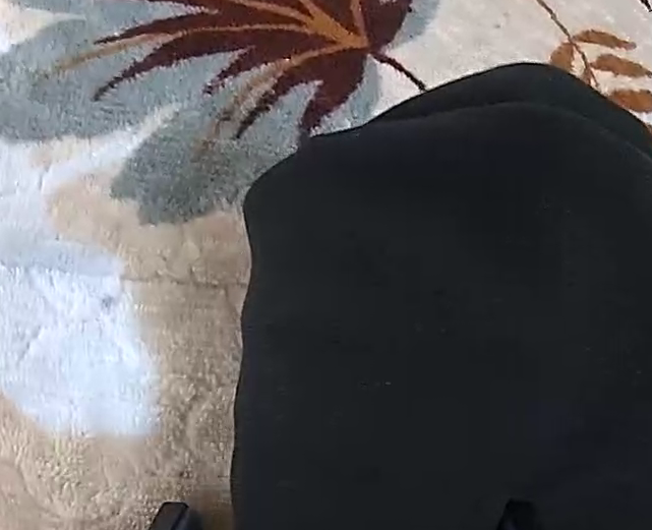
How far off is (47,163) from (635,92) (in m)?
0.235

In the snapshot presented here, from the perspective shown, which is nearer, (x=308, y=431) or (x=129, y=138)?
(x=308, y=431)

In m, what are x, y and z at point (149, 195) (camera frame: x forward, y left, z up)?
(0.135, 0.039, 0.016)

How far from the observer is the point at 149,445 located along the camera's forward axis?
0.114 m

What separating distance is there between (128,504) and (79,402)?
2.2 cm

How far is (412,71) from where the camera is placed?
0.188 meters

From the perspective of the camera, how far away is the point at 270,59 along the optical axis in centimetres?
16.6

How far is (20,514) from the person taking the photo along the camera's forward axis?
9.9 centimetres

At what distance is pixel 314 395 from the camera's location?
0.105 m

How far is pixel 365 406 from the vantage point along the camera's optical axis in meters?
0.106

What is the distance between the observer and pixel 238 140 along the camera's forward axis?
0.152m

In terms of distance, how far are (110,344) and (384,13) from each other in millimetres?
137

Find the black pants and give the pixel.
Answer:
(474, 418)

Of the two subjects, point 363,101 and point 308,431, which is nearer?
point 308,431

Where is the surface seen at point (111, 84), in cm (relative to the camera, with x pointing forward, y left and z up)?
(14.3, 5.2, 4.5)

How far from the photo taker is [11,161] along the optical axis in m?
0.124

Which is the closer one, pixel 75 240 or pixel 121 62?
pixel 75 240

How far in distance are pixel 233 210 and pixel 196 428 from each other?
0.050m
